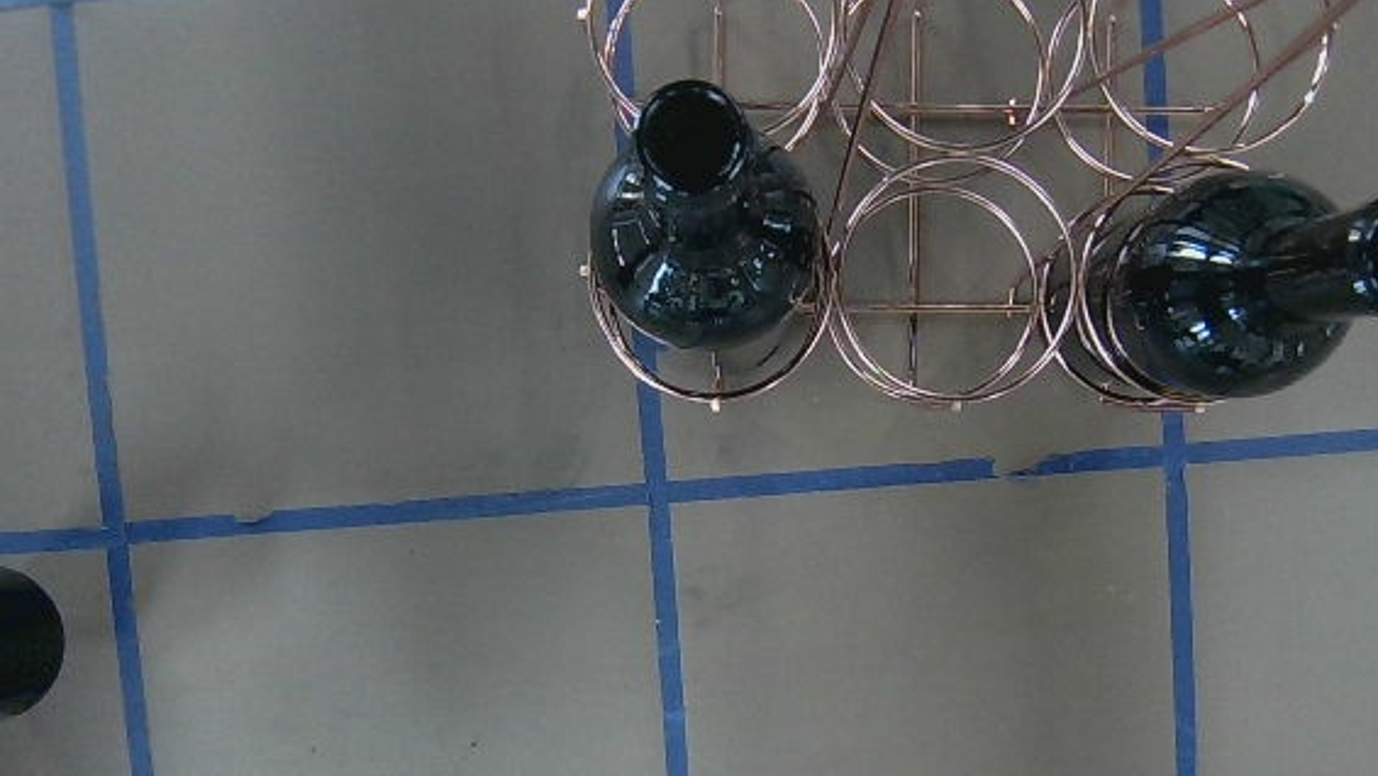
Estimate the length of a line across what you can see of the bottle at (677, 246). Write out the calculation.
Physical size ≈ 7.0 cm
Endpoints: (617, 307), (777, 146)
Apparent size = √((777 − 617)² + (307 − 146)²) = 227 px
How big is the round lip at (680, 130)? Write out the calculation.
Physical size ≈ 2.5 cm
Endpoints: (642, 111), (742, 161)
Apparent size = √((742 − 642)² + (161 − 111)²) = 112 px
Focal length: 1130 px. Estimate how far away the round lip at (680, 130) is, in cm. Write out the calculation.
Depth = focal length × physical size ÷ apparent size = 1130 × 2.5 ÷ 112 = 25.2 cm
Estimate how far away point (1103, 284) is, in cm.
38.9
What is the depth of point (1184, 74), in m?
0.508
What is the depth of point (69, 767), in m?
0.517
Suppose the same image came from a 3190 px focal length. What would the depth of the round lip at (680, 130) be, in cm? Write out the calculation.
Depth = focal length × physical size ÷ apparent size = 3190 × 2.5 ÷ 112 = 71.2 cm
